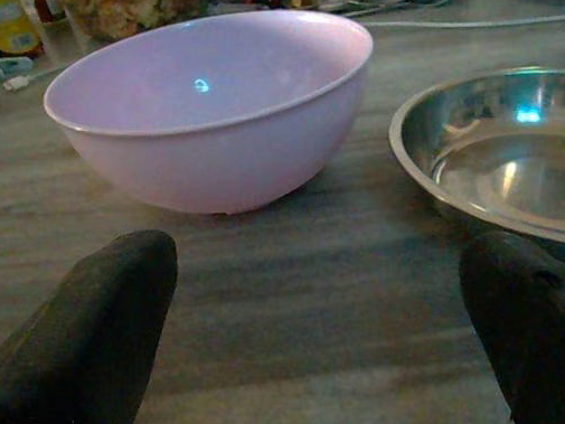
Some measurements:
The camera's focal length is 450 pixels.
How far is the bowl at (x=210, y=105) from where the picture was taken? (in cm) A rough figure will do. 26 centimeters or so.
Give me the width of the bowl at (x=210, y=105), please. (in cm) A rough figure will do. Approximately 12 centimeters.
